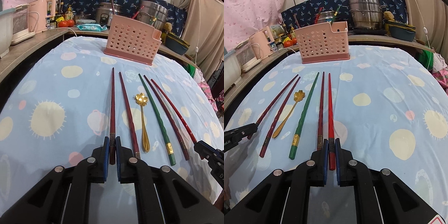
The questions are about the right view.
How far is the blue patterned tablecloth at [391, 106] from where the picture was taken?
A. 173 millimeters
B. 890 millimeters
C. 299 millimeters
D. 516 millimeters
A.
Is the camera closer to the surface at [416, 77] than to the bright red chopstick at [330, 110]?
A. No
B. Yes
A.
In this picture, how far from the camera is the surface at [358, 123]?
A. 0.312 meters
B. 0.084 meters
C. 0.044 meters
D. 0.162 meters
D.
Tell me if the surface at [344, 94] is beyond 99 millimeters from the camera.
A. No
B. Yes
B.
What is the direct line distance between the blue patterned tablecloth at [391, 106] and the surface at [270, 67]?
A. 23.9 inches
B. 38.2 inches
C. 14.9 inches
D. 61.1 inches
A.
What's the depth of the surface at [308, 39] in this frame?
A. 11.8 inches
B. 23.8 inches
A.
